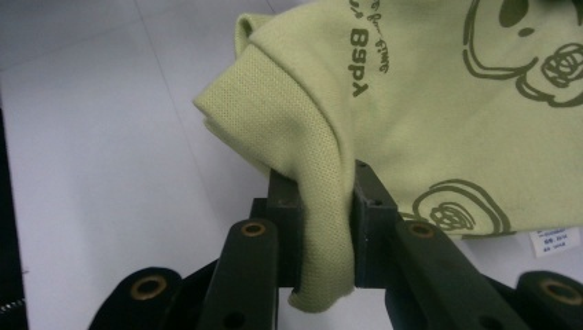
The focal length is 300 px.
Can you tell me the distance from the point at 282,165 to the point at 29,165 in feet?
0.612

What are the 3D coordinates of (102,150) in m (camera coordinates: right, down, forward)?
(-0.119, -0.009, 0.187)

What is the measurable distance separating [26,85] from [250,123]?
21.6cm

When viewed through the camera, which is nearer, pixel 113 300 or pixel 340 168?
pixel 113 300

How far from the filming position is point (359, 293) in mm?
154

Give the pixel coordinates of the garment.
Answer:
(428,112)

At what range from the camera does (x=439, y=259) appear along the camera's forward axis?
0.061m

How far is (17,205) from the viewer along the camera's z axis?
0.177 metres

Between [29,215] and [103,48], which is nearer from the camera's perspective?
[29,215]

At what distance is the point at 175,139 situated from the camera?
0.618ft

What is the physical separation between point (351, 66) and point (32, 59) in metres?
0.239

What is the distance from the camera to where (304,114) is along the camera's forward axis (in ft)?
0.268

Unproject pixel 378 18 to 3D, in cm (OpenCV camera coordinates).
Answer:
(3.1, -5.1, 10.4)

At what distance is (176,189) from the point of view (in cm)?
17.7

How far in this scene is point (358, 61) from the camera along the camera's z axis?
10.5 cm

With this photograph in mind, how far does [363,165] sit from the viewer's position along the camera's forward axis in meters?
0.101

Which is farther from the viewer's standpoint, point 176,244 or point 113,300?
point 176,244

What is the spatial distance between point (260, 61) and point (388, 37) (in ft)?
0.177

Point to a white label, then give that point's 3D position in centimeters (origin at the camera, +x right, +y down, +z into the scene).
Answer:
(557, 244), at (14.2, 4.2, 15.8)
